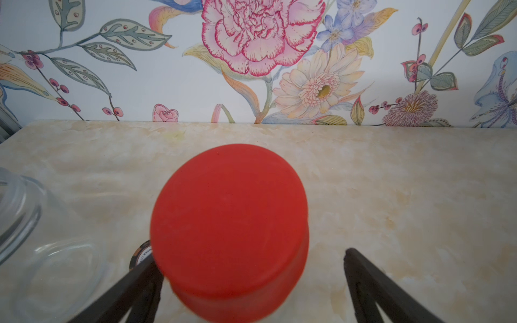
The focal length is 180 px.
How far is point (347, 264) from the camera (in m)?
0.095
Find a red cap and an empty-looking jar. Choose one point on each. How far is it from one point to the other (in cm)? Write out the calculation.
Red cap: pixel (230, 227), depth ≈ 6.5 cm
Empty-looking jar: pixel (52, 260), depth ≈ 17.6 cm
Difference across the image ≈ 20.2 cm
Depth difference = 17.6 - 6.5 = 11.1 cm
Total distance = √(difference across the image² + depth difference²) = √(20.2² + 11.1²) = 23.0 cm
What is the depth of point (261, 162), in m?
0.083
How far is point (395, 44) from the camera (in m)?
0.258
